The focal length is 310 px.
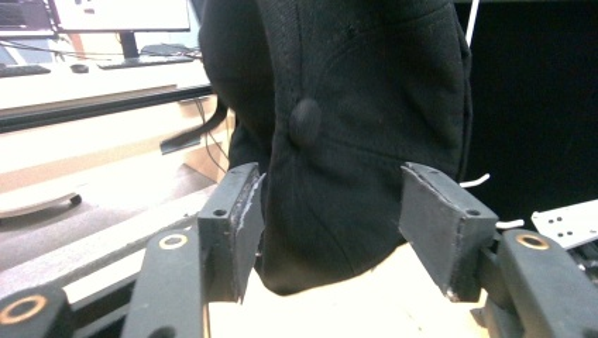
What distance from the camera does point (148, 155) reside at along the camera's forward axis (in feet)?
4.648

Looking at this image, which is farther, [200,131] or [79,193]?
[79,193]

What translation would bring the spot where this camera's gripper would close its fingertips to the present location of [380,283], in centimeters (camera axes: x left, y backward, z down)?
(-10.9, -33.4, 16.1)

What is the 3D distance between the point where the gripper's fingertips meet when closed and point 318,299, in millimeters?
354

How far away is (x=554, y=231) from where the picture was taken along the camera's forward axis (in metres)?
0.302

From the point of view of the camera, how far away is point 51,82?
45.13 inches

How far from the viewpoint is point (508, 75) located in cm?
97.7

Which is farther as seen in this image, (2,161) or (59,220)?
(59,220)

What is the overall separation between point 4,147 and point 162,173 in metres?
0.951

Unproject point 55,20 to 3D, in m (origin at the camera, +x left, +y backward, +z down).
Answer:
(1.036, -1.293, -0.635)

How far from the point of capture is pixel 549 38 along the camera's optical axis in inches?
35.04

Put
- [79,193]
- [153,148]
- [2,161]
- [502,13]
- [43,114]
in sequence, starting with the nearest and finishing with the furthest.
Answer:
[43,114], [502,13], [2,161], [153,148], [79,193]

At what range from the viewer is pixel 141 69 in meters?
1.398

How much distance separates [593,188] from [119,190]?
2129 mm

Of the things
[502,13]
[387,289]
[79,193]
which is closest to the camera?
[387,289]

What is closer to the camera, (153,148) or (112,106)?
(112,106)

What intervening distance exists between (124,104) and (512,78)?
1.250 m

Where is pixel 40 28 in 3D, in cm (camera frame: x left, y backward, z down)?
(107.8, -126.6, -58.6)

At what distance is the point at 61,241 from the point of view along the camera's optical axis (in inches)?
53.59

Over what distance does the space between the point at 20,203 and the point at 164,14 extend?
1.130m

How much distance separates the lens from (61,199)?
1.590 metres

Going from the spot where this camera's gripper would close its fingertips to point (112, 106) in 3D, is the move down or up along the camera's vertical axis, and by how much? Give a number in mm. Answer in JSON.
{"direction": "up", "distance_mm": 206}

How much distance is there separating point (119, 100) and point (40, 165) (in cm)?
46.9

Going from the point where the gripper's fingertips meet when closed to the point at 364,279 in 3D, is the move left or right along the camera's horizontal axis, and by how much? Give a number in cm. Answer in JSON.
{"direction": "right", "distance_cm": 8.7}

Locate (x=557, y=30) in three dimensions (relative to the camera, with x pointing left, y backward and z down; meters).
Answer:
(-0.742, -0.873, -0.400)

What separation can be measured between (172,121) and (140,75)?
9.52 inches

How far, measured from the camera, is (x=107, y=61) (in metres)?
1.462
